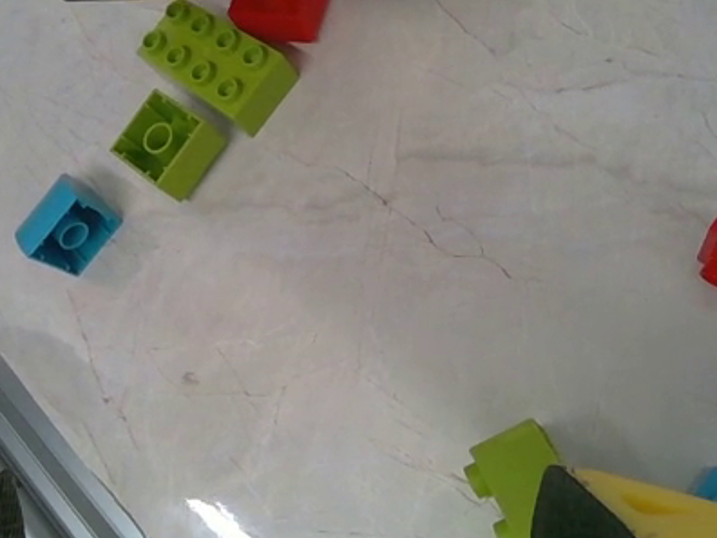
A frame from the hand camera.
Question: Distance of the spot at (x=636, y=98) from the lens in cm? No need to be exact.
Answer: ~24 cm.

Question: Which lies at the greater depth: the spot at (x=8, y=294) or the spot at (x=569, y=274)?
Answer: The spot at (x=8, y=294).

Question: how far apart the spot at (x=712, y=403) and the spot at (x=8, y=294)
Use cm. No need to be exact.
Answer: ~27 cm.

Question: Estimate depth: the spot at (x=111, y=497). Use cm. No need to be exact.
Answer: ~26 cm.

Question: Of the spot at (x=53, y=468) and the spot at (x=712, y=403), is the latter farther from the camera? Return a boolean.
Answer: False

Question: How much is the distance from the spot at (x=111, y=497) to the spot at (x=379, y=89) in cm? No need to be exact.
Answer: ~19 cm.

